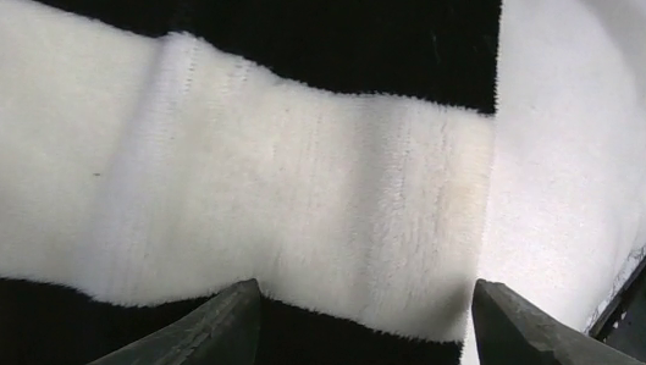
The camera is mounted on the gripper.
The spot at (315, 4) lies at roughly 15.7 cm from the camera.
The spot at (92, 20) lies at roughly 14.7 cm from the camera.
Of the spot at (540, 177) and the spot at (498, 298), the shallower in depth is the spot at (498, 298).
